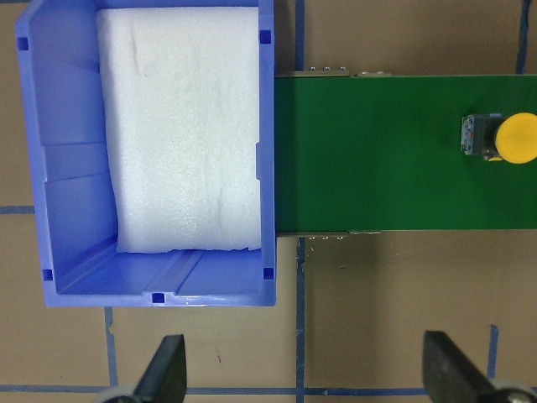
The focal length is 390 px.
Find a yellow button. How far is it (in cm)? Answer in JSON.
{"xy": [517, 132], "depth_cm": 30.2}
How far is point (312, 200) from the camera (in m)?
0.384
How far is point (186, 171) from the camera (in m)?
0.421
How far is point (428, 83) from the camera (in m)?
0.364
